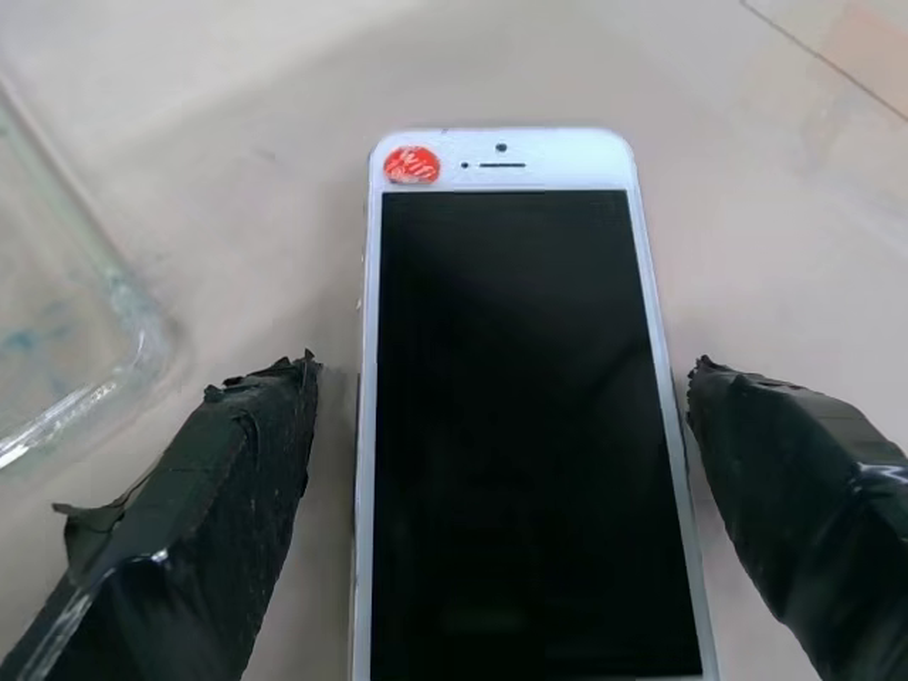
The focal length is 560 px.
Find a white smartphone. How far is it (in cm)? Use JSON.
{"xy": [505, 535], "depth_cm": 8.9}
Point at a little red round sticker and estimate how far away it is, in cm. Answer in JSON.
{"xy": [407, 163], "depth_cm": 12.1}
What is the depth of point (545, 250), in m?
0.11
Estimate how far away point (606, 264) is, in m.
0.11
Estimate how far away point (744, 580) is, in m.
0.09
